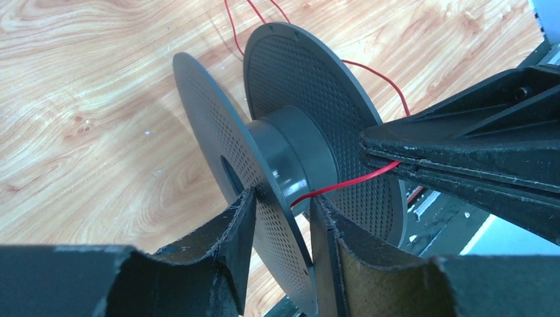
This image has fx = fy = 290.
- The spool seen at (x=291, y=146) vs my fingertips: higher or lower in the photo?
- higher
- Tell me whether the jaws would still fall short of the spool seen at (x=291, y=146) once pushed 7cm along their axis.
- no
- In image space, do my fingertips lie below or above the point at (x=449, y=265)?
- above
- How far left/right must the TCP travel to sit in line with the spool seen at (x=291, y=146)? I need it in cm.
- 0.5cm right
